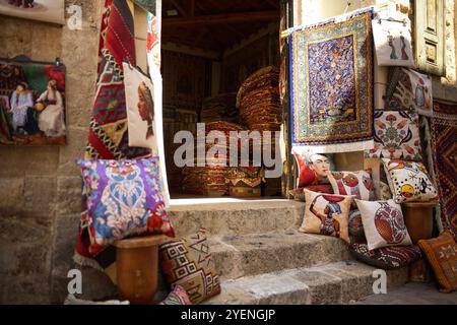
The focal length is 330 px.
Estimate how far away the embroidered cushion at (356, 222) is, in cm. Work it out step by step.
Opposite edges: (353, 209), (357, 236)
Physical size ≈ 24.6 cm
Size in pixels = √((357 − 353)² + (236 − 209)²) = 27 px
Distance from the camera = focal length × physical size / size in pixels = 330 × 24.6 / 27 = 300.7 cm
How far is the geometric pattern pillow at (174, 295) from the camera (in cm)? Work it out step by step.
Opposite edges: (159, 303), (191, 303)
Physical size ≈ 18.5 cm
Size in pixels = 191 − 159 = 32 px
Distance from the camera = focal length × physical size / size in pixels = 330 × 18.5 / 32 = 190.8 cm
